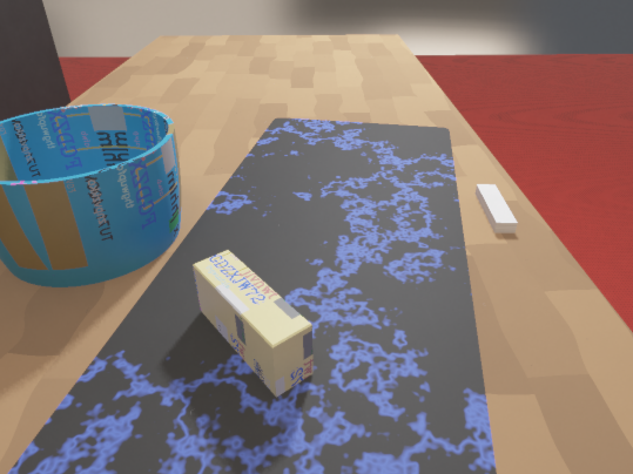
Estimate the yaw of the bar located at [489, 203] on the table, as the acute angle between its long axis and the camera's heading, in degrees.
3
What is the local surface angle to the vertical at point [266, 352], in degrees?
0
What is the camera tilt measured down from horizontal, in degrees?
34
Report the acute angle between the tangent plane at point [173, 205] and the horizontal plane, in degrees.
82
